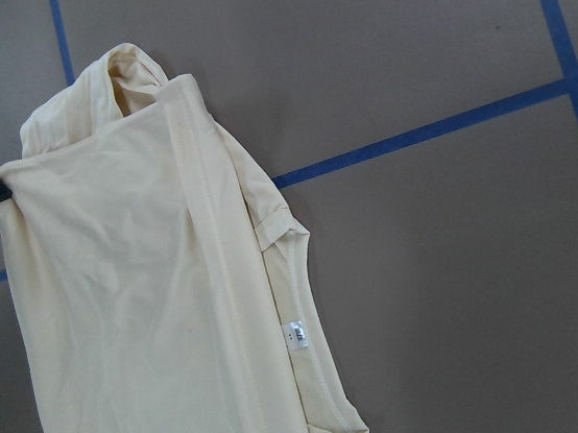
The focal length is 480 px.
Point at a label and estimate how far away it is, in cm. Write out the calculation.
Location: (293, 330)
Opposite edges: (292, 323), (298, 349)
Span in the image = sqrt((298 - 292)^2 + (349 - 323)^2) = 27 px
Physical span: about 2.0 cm
Depth = focal length * physical span / span in the image = 480 * 2.0 / 27 = 35.6 cm
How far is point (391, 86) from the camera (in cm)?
34.5
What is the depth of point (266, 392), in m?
0.362
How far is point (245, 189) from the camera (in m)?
0.380
